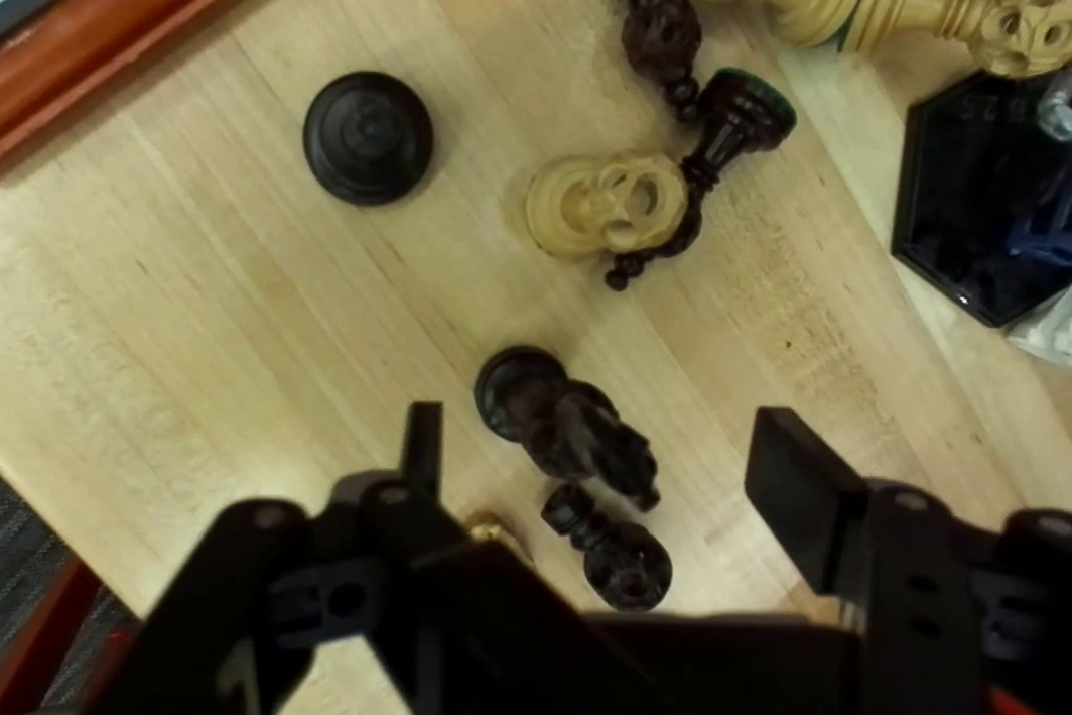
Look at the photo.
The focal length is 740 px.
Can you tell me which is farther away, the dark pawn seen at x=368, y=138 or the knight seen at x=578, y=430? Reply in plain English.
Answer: Of the pair the dark pawn seen at x=368, y=138 and the knight seen at x=578, y=430, the one farther out is the dark pawn.
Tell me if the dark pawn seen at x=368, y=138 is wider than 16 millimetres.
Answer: yes
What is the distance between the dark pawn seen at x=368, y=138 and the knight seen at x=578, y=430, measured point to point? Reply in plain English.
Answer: In the real scene, the dark pawn seen at x=368, y=138 and the knight seen at x=578, y=430 are separated by 10.2 centimetres, point to point.
